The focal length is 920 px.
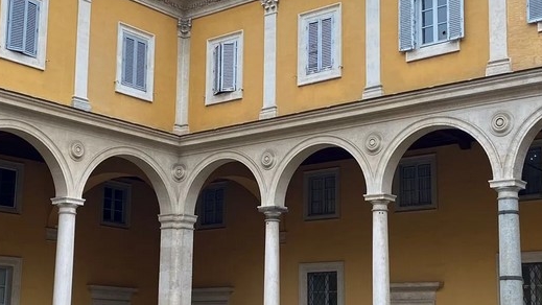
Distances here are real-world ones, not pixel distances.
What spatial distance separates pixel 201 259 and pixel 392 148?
356 inches

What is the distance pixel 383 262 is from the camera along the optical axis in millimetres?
17642

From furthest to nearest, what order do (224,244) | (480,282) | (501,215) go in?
(224,244), (480,282), (501,215)

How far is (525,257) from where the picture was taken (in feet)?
62.6

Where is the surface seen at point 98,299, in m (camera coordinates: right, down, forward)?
(-4.44, 3.78, 23.68)

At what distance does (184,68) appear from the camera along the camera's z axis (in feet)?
71.7

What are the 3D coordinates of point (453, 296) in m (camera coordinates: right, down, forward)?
(3.94, 3.10, 19.97)

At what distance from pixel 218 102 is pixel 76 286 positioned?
20.4 feet

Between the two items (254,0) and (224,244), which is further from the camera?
(224,244)

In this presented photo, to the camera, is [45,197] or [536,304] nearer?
[536,304]

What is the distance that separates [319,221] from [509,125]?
23.9 ft

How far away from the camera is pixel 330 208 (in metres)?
22.6

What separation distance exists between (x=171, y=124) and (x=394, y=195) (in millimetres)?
6064

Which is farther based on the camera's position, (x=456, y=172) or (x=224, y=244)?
(x=224, y=244)

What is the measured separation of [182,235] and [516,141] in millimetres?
8021

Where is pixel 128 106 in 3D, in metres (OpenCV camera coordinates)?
(-3.15, -1.03, 20.42)

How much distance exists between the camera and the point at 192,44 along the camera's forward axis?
21.9 m

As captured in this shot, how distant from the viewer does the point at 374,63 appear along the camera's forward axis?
60.7ft

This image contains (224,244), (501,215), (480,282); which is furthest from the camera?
(224,244)

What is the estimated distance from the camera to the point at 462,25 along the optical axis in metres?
17.3

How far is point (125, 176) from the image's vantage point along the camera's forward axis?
78.0 feet

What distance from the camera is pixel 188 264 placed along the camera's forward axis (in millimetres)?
20605

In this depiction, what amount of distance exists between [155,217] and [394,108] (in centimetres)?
990
